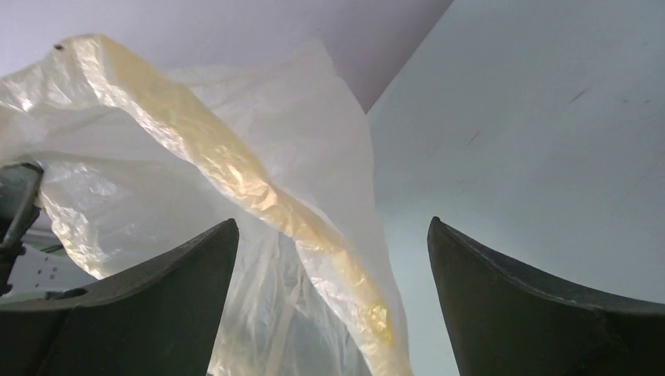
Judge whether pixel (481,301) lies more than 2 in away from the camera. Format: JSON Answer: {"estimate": true}
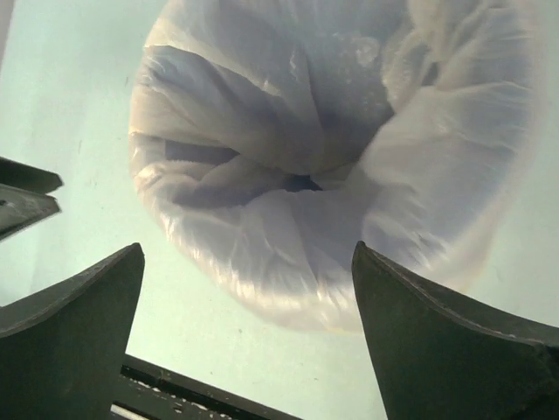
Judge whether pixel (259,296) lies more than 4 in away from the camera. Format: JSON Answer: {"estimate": true}
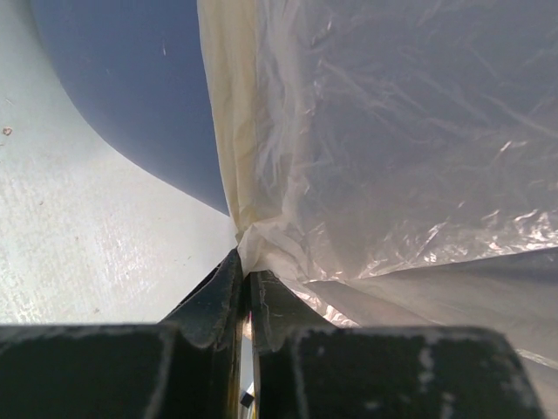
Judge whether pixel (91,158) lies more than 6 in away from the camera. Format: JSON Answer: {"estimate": true}
